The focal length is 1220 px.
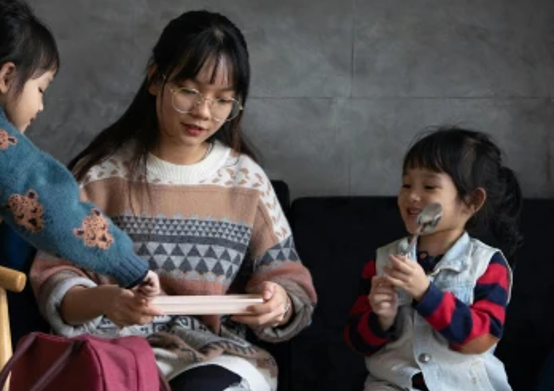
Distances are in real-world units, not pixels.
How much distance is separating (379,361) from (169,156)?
1.82 ft

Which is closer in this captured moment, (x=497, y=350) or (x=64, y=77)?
(x=497, y=350)

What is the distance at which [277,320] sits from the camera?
2.12 m

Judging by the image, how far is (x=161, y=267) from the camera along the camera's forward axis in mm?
2240

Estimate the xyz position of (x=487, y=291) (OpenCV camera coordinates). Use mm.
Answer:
(371, 171, 2179)

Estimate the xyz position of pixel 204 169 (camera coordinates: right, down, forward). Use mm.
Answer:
(-138, -50, 2326)

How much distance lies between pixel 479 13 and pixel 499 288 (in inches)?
41.0

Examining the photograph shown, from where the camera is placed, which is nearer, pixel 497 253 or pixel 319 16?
pixel 497 253

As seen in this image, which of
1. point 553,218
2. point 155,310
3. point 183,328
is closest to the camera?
point 155,310

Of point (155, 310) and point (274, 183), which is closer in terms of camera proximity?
point (155, 310)

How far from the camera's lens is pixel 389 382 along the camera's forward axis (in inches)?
86.2

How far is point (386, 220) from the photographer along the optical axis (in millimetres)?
2641

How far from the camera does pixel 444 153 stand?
221 cm

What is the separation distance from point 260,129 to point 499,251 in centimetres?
96

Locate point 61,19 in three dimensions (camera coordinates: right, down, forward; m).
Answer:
(-0.55, -0.45, 3.12)

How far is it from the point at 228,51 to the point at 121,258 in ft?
1.71

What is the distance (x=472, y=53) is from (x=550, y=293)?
72cm

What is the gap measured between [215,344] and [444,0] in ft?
4.13

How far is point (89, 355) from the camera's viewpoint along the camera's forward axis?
1.35 metres

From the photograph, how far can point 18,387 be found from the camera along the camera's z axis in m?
1.40

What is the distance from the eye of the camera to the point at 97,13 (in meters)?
3.12

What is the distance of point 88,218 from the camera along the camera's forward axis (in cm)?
185

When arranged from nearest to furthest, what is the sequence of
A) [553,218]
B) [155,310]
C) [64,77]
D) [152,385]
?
[152,385] → [155,310] → [553,218] → [64,77]
